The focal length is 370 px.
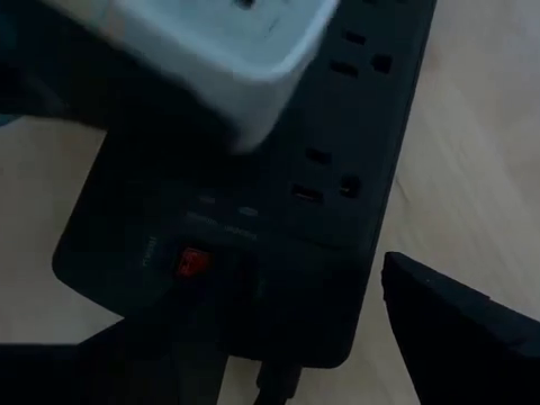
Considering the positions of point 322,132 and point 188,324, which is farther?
point 322,132

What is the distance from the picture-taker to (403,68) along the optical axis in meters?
0.111

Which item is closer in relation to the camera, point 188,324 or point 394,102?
point 188,324

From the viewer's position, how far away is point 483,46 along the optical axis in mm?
124

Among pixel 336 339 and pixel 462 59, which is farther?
pixel 462 59

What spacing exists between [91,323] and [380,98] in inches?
4.39

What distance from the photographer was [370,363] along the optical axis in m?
0.111

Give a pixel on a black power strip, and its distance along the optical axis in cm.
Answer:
(280, 225), 10.0 cm

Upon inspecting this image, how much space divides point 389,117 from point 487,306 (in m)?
0.060

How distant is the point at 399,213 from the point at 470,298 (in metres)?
0.045

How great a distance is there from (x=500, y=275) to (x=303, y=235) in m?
0.064

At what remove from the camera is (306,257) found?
3.91 inches

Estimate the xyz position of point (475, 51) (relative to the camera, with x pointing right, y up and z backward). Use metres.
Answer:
(0.070, 0.052, -0.123)

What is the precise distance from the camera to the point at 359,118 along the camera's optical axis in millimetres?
107

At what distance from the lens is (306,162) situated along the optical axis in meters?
0.103

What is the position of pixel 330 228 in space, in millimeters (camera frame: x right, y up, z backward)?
(17, -7, -101)

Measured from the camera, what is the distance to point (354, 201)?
0.337 ft

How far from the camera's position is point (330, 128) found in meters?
0.106
